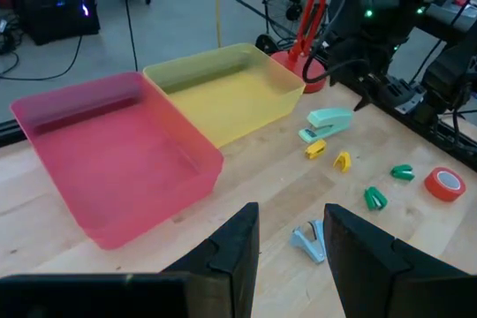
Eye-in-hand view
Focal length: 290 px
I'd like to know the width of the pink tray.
196 mm
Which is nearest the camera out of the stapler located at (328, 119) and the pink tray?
the pink tray
